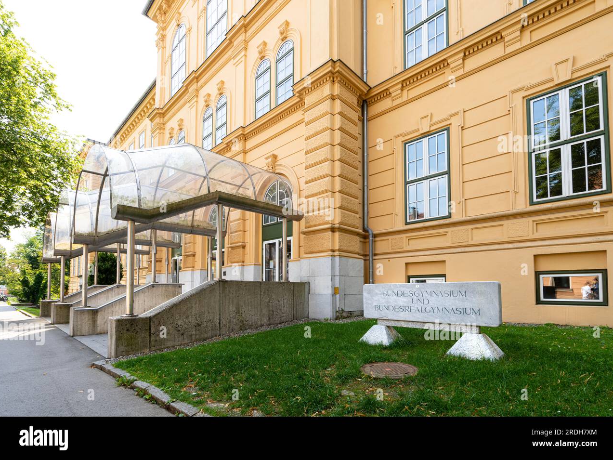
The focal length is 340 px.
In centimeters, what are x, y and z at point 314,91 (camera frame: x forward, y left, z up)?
(1279, -29, 512)

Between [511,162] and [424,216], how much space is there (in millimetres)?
3004

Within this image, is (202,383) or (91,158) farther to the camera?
(91,158)

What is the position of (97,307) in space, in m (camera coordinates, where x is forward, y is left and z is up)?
(13.10, 7.89, -2.92)

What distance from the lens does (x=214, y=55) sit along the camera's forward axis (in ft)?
63.2

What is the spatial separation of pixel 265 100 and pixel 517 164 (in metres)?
10.9

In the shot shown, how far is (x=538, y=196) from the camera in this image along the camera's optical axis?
363 inches

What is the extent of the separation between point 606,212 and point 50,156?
23146 millimetres

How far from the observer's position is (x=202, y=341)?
8498mm

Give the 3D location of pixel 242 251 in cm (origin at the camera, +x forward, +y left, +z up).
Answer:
(1574, 292, -99)

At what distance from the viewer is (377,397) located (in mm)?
4164

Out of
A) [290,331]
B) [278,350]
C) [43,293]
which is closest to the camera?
[278,350]

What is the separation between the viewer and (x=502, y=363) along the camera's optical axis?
5.06 meters

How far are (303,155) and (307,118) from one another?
1.41 metres

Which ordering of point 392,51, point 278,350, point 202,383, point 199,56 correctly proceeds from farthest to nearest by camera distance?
point 199,56, point 392,51, point 278,350, point 202,383

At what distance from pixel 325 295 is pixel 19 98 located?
1715 cm

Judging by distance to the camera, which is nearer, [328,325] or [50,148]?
[328,325]

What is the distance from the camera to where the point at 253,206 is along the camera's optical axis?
1092cm

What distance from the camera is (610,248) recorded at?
7995 mm

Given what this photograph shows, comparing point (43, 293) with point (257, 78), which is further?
point (43, 293)

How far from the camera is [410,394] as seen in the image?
414 cm

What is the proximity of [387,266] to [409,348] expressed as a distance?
604 cm

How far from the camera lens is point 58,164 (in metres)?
18.6
